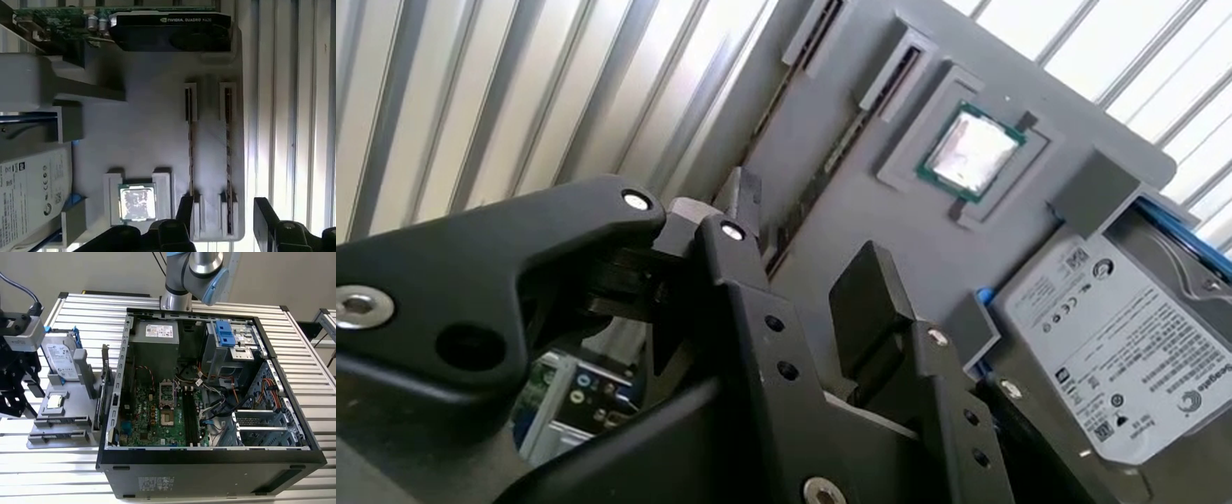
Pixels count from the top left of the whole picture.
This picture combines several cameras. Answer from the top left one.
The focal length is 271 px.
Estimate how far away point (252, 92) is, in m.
0.271
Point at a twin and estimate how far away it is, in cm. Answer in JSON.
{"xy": [190, 146], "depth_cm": 26.2}
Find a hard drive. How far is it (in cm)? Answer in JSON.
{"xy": [21, 187], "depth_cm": 19.7}
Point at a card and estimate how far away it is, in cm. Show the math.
Position in the image: (172, 29)
Edges: (19, 29), (231, 29)
Size in pixels = 231 − 19 = 212 px
True size ≈ 15.6 cm
Depth = focal length × true size / size in pixels = 271 × 15.6 / 212 = 19.9 cm
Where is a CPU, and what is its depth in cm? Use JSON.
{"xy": [137, 202], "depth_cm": 26.0}
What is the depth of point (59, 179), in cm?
24.2
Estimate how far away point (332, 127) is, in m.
0.273
